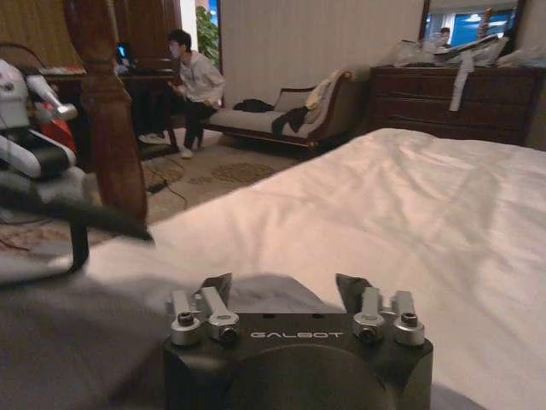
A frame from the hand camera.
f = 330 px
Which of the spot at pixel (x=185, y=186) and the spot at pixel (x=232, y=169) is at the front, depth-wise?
spot at pixel (x=185, y=186)
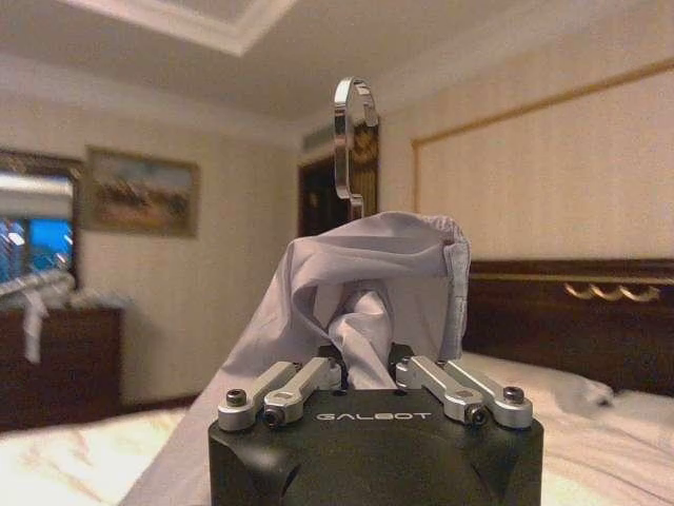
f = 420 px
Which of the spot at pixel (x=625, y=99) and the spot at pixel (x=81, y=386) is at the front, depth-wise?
spot at pixel (x=625, y=99)
